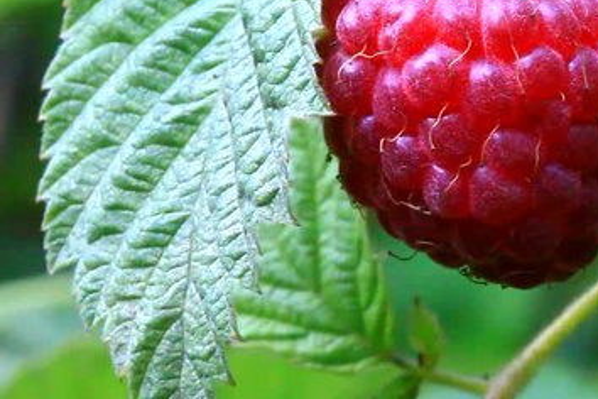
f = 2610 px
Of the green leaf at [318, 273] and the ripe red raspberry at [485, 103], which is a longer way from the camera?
green leaf
